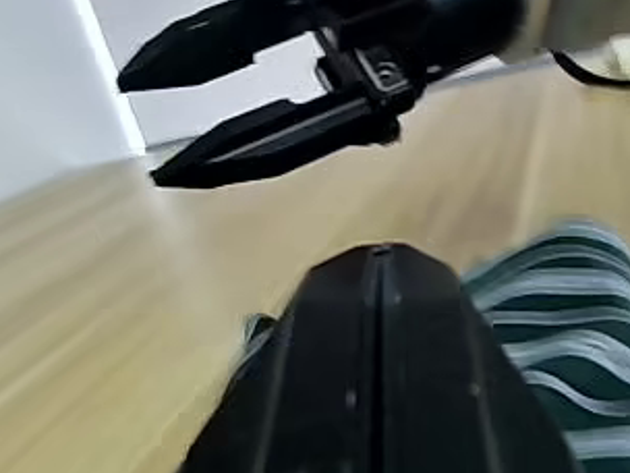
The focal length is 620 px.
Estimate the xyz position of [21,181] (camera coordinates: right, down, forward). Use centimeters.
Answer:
(-37.6, -7.3, 84.4)

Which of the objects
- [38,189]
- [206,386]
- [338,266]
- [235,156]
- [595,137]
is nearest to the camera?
[338,266]

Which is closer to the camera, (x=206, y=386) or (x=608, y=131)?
(x=206, y=386)

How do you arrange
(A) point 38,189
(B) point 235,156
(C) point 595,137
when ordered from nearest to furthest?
(B) point 235,156
(C) point 595,137
(A) point 38,189

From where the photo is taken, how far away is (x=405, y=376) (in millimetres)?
66

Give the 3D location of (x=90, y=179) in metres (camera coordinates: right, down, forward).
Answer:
(-0.297, -0.078, 0.862)

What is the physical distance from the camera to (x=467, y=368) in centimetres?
6.6

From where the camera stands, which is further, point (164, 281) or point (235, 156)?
point (164, 281)

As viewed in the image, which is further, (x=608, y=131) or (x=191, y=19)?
(x=608, y=131)

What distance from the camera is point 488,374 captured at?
0.066 m

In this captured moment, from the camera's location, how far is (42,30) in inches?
34.48

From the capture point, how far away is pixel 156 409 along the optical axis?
30.8cm

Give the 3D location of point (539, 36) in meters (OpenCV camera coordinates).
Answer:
(0.098, -0.087, 0.260)

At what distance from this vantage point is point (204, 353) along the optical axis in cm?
34.3

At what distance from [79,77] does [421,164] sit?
0.600m

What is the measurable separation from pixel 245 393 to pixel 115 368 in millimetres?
313

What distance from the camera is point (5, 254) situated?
0.636 meters

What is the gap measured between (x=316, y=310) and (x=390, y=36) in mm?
187

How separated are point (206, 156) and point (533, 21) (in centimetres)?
14.6

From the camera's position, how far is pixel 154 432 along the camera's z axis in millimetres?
292

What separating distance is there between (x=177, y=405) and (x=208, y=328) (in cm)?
6.7

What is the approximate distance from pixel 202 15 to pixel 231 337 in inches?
6.78

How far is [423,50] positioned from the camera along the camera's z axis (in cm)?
24.6
